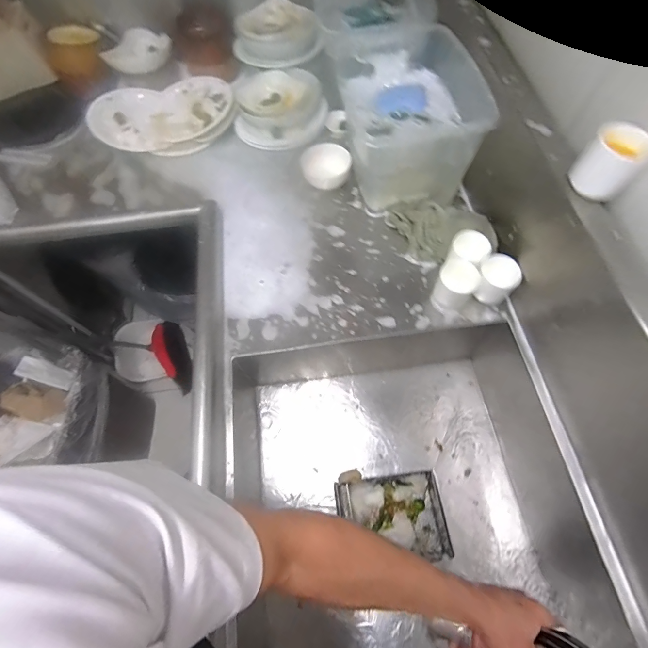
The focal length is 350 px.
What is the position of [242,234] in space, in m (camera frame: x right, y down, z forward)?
(-0.174, -0.192, 0.747)

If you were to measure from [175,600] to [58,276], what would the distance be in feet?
4.506

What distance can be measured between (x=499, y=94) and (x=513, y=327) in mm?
400

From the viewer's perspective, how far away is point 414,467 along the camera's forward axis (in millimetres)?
729

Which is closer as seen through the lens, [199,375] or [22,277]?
[199,375]

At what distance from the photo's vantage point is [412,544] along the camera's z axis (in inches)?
27.82

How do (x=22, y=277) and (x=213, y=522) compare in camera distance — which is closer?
(x=213, y=522)

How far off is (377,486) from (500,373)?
1.179 ft

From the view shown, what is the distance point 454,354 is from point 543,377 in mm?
231

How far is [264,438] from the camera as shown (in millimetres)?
761

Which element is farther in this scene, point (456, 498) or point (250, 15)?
point (250, 15)

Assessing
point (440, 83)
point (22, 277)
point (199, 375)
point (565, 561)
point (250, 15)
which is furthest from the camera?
point (22, 277)

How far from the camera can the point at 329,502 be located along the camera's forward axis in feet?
2.288

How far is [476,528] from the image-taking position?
0.676 m

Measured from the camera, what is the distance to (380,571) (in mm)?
361

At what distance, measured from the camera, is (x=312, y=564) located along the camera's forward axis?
332mm

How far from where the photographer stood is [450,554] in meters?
0.667

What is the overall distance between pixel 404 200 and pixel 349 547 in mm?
637

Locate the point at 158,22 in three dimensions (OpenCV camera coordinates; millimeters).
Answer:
(-494, -902, 1047)

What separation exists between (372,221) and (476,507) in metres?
0.618

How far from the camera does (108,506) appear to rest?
173 millimetres

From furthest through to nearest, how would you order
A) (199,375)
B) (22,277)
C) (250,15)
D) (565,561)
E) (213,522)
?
(22,277) > (250,15) > (565,561) > (199,375) > (213,522)

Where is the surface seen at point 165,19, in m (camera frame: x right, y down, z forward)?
(-0.477, -0.914, 1.050)
